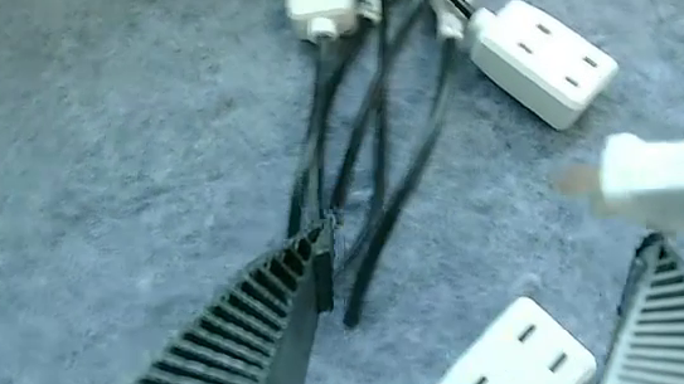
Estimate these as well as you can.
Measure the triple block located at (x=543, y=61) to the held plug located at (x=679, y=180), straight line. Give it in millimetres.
It's about 122 mm.
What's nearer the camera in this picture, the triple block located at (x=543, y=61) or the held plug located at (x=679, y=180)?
The held plug.
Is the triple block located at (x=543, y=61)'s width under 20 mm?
No.
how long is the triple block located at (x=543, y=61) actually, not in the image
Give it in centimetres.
Around 5.4 cm, longest side.
